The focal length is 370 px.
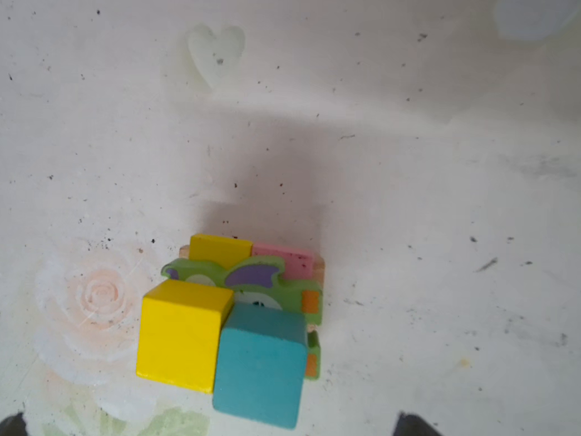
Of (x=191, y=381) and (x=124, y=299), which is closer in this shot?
(x=191, y=381)

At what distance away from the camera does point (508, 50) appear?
0.699 ft

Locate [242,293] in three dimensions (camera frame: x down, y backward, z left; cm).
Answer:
(3.0, -15.7, 2.1)

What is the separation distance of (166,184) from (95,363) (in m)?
0.121

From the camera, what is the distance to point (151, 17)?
0.210m

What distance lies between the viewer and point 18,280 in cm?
22.0

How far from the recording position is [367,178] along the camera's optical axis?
0.217 meters

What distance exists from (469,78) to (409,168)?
50mm

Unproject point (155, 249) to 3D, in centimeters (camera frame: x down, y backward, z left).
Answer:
(1.9, -21.9, 8.4)

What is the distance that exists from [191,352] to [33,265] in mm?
163

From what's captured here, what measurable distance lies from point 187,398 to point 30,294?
124mm

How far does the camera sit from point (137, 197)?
0.217 metres

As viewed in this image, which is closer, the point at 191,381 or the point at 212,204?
the point at 191,381

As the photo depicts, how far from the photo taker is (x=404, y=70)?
0.213 metres

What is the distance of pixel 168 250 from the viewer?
8.63 inches

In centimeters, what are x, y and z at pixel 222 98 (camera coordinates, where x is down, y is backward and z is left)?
(-6.4, -21.3, 4.1)

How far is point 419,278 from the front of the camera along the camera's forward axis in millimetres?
220

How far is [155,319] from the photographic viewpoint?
0.424ft

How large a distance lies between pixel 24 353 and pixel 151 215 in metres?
0.131

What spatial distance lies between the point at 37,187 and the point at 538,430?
0.315m
